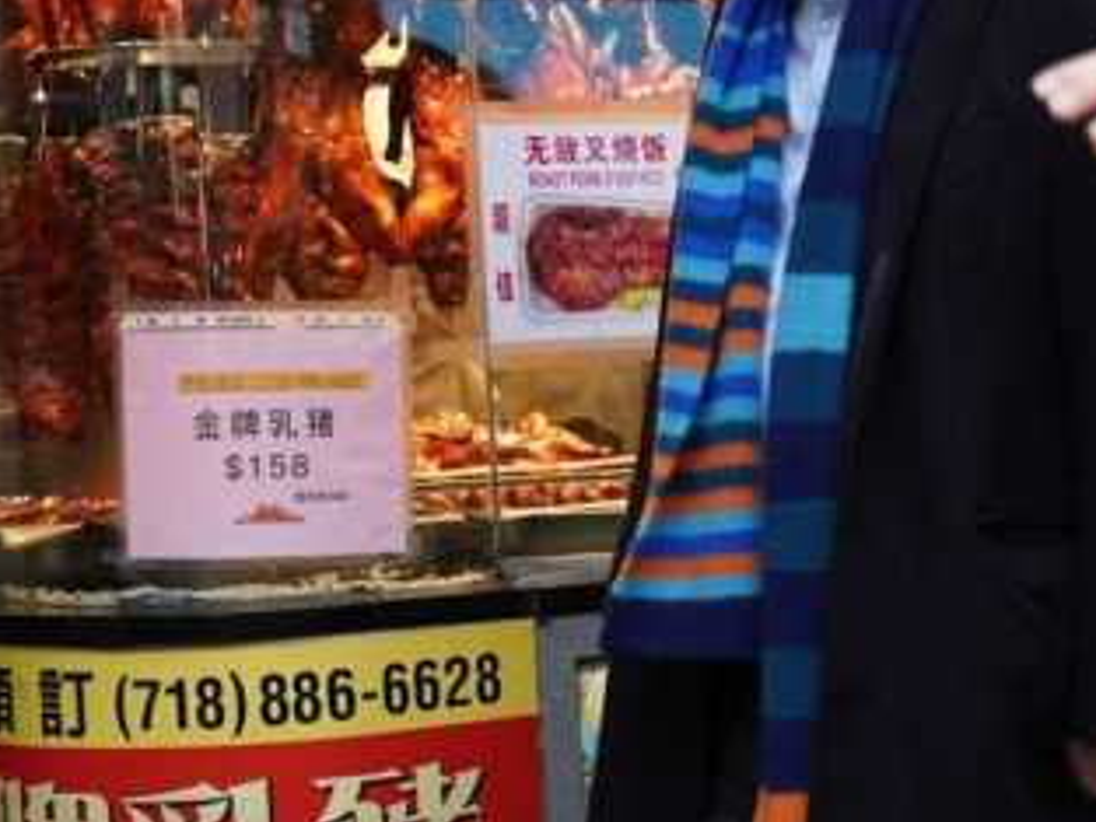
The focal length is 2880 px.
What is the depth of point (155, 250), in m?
3.805
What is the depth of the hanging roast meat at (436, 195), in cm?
404.7
